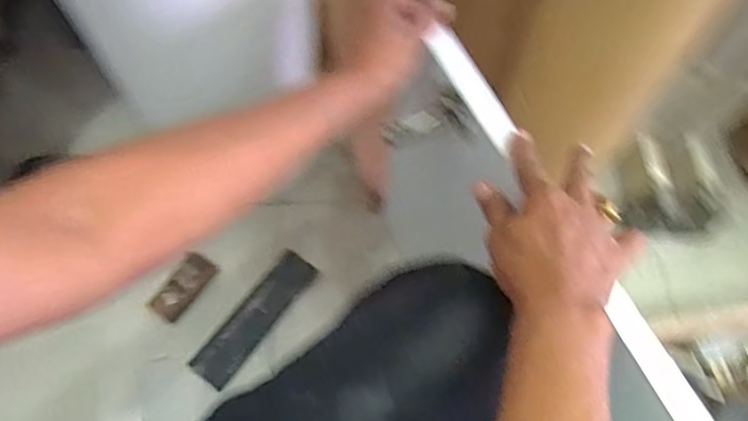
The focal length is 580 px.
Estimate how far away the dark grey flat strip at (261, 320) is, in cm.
84.5
